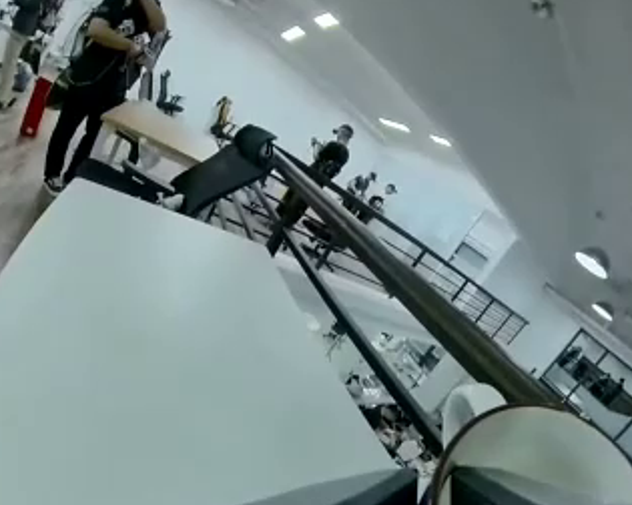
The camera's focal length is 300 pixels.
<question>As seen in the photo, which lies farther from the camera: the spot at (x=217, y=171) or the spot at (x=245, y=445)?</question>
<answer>The spot at (x=217, y=171)</answer>
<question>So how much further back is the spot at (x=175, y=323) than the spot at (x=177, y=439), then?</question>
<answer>19 cm</answer>
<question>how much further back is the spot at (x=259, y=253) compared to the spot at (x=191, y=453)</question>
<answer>70 cm</answer>
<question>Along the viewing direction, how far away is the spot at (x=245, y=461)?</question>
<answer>36 cm</answer>
